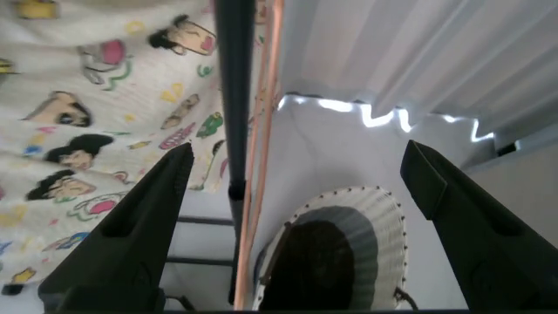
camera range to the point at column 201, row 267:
1016 millimeters.
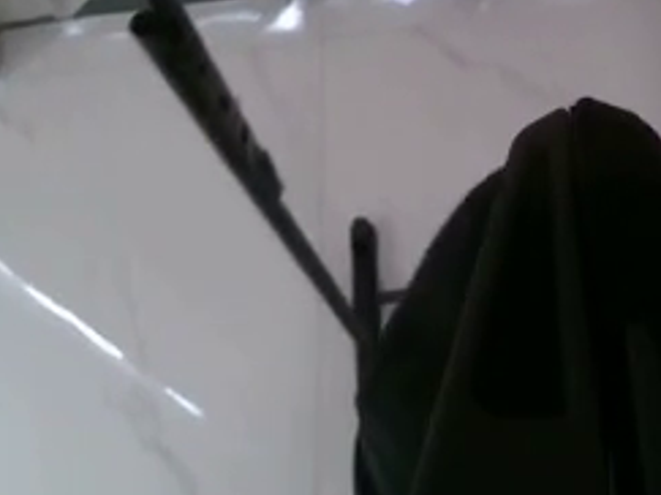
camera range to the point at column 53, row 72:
1658 millimeters.
